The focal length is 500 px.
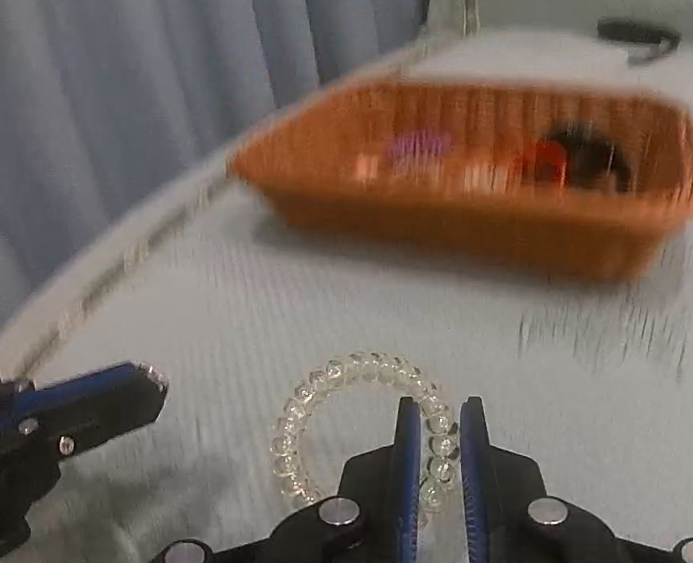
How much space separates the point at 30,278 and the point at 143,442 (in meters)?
0.387

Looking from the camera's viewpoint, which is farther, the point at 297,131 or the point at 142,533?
the point at 297,131

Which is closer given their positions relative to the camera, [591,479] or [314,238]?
[591,479]

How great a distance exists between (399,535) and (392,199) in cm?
19.6

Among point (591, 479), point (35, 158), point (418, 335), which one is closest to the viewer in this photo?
point (591, 479)

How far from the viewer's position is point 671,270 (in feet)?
0.788

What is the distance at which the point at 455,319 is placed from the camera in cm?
25.0

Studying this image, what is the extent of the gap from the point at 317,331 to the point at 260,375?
1.56 inches

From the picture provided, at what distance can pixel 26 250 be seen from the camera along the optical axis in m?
0.502

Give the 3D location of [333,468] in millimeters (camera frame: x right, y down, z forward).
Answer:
(-8, 78, 198)

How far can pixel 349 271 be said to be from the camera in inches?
12.04

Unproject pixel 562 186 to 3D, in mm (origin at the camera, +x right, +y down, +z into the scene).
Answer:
(119, -55, 256)

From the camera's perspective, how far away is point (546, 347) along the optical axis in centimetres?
22.0

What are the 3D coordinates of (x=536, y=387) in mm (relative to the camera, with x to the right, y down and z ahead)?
(83, 47, 203)

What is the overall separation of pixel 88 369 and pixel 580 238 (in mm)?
306

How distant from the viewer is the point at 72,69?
1.645ft

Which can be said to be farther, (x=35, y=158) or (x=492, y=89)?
(x=35, y=158)

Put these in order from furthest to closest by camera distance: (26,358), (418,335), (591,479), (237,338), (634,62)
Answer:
(634,62) → (26,358) → (237,338) → (418,335) → (591,479)

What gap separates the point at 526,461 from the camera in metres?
0.090

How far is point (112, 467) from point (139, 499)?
3.0 centimetres

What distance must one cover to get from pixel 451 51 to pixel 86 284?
2.450ft

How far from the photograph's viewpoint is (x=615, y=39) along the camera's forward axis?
809 mm

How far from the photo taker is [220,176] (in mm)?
514
